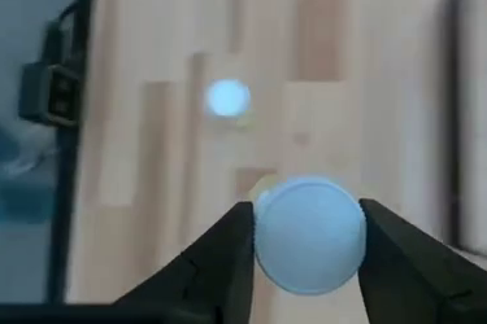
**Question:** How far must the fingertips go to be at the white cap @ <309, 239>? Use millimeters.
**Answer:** 15 millimeters

